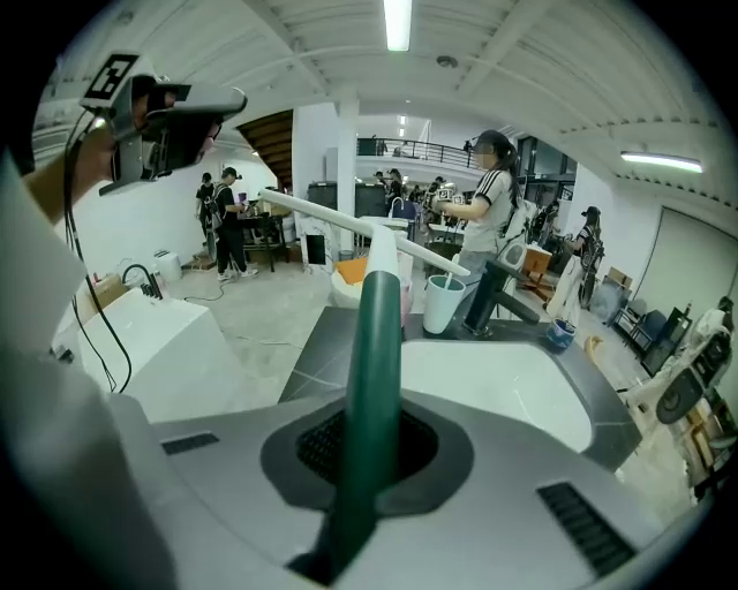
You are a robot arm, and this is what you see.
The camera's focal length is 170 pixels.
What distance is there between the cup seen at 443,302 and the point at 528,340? approximately 0.33 metres
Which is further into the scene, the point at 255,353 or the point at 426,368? the point at 255,353
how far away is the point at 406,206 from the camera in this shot approximately 2.71 metres
